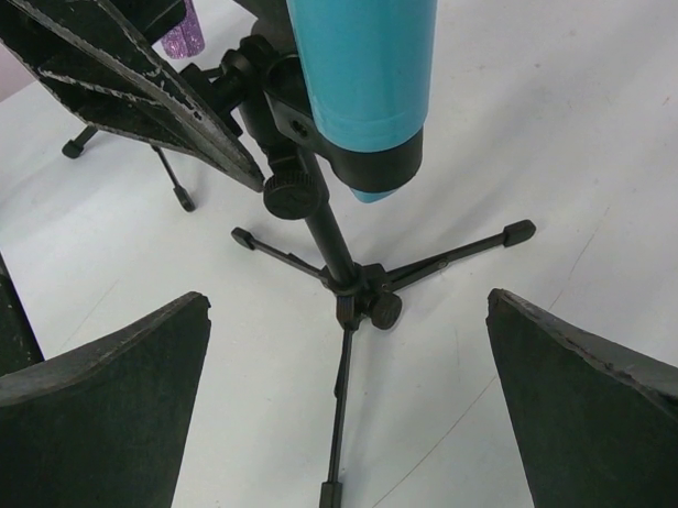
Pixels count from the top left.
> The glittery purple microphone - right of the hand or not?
nope
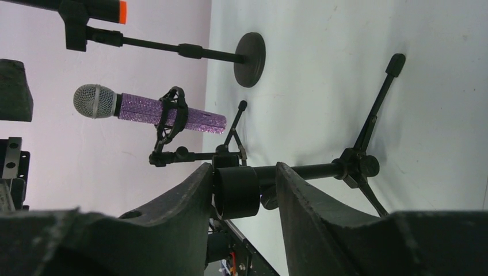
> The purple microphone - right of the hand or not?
nope
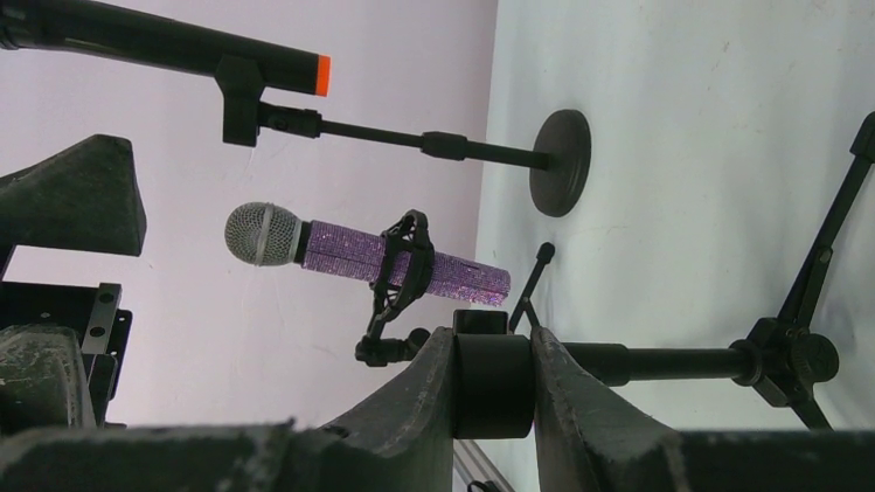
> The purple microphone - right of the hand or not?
nope
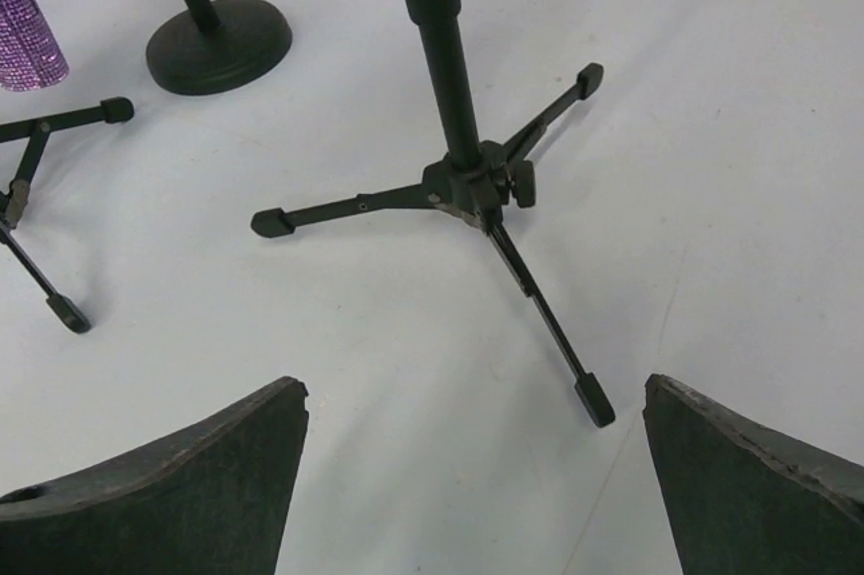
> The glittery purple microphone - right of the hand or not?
nope
